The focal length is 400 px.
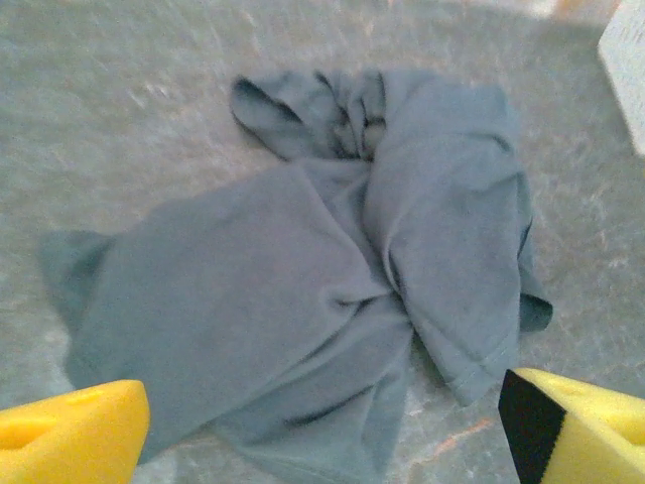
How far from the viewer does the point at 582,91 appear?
49.5 centimetres

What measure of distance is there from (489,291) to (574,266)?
0.157 metres

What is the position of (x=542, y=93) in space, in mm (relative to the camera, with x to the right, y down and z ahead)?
(274, -182, 478)

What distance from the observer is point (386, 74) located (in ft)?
1.038

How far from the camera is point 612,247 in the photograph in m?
0.400

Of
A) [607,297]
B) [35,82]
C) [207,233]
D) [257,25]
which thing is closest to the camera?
[207,233]

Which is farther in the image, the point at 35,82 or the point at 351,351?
the point at 35,82

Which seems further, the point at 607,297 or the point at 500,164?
the point at 607,297

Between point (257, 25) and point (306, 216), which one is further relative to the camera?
point (257, 25)

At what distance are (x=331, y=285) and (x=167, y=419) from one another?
0.129m

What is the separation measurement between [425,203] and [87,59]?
33.2cm

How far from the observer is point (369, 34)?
45.7 cm

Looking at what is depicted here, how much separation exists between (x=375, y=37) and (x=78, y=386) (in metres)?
0.447

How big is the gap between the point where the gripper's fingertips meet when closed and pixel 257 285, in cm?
17.6

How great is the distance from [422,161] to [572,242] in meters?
0.213

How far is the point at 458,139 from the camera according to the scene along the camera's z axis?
301mm

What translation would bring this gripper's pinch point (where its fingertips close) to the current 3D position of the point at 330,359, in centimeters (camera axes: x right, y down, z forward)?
(0.7, 4.5, 17.9)

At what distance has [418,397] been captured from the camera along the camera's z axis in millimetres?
299

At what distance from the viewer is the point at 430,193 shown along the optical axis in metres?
0.291

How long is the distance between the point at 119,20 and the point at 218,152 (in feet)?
0.600

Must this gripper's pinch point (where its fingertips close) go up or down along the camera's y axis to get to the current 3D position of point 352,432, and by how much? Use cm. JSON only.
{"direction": "down", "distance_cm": 8.6}

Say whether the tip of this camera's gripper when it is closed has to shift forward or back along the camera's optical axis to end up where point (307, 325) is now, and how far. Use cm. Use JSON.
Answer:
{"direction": "forward", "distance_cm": 16.3}

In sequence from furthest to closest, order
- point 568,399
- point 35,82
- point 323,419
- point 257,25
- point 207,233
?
point 257,25 → point 35,82 → point 207,233 → point 323,419 → point 568,399

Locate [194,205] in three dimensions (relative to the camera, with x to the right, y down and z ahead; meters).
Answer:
(-0.091, -0.028, 0.290)

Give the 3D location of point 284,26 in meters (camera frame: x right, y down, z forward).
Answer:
(-0.036, -0.238, 0.434)

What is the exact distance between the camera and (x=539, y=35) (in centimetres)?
52.6

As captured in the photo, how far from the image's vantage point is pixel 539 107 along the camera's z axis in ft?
1.528
